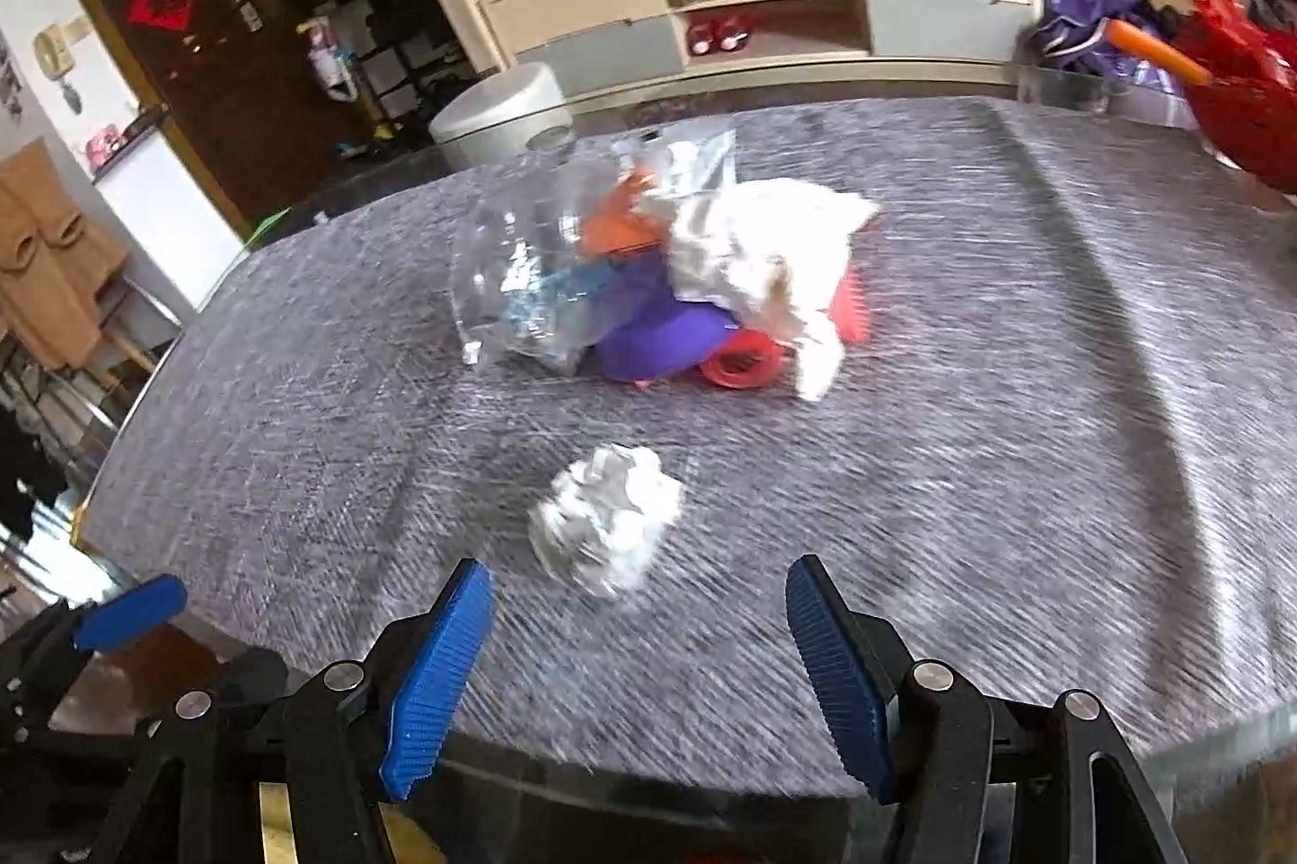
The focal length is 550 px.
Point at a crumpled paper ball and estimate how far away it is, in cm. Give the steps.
Position in the image: (606, 526)
Edges: (566, 583), (643, 446)
Size in the image = √((643 − 566)² + (583 − 446)²) = 157 px
Actual size ≈ 4.9 cm
Distance from the camera = focal length × actual size ÷ size in the image = 550 × 4.9 ÷ 157 = 17.2 cm
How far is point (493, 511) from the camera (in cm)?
20.6
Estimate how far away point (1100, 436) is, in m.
0.145
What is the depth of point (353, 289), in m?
0.364
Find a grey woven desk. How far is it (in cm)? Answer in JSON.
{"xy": [1040, 344], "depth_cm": 17.4}
